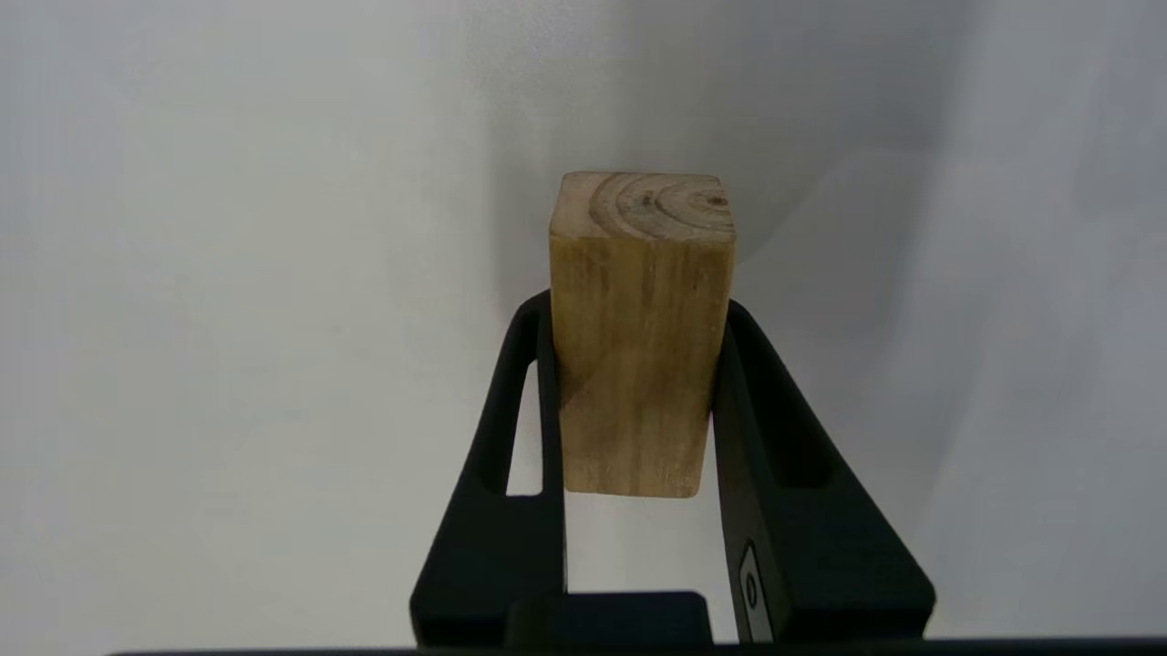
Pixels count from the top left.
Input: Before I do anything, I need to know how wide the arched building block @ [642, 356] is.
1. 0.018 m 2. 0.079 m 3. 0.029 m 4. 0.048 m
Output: 3.
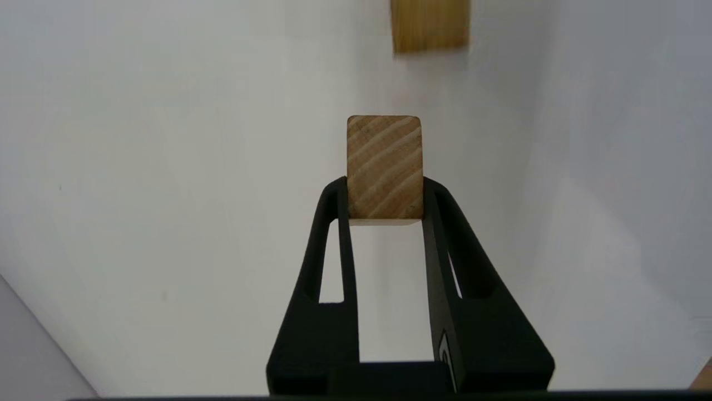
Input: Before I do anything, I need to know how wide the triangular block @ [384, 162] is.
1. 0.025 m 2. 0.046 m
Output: 1.
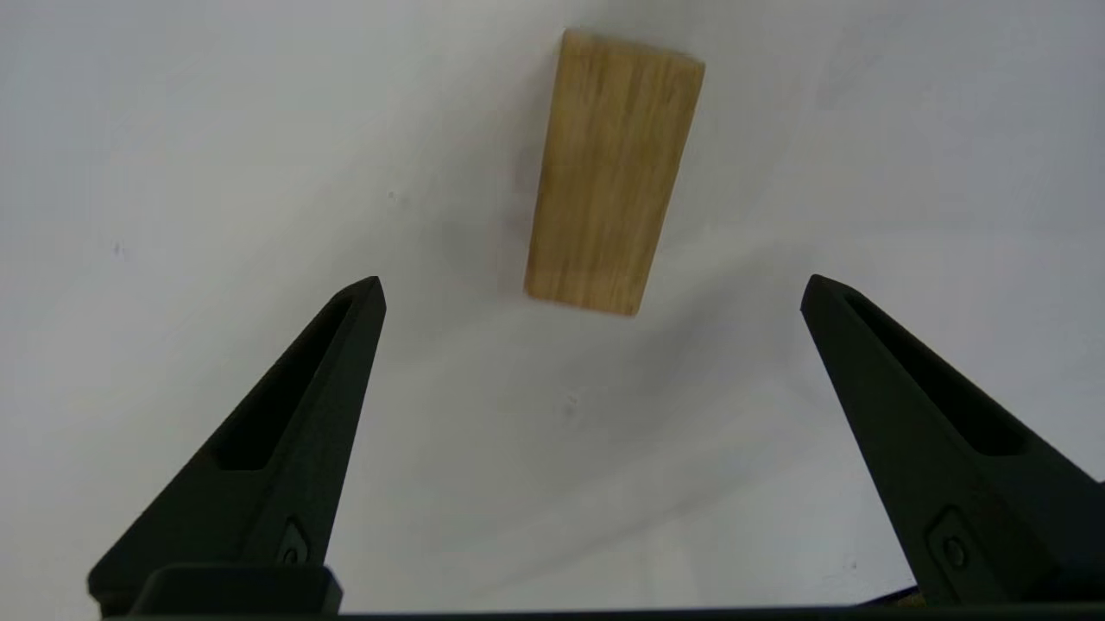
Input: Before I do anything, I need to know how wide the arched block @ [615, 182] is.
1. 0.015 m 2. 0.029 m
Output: 2.
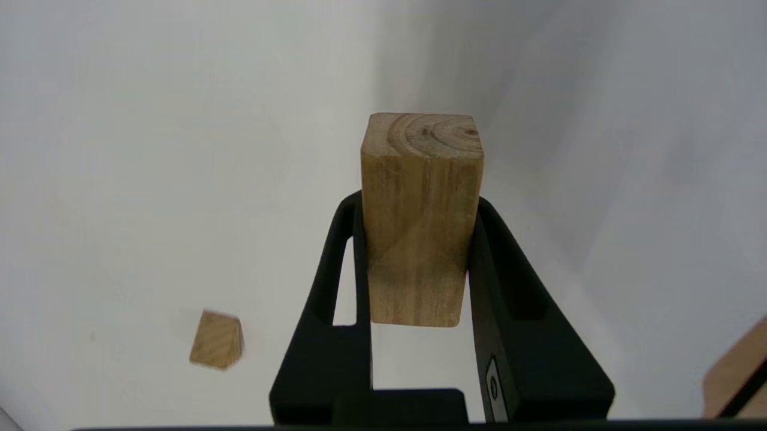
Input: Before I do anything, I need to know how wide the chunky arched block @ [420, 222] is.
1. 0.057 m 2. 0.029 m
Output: 2.
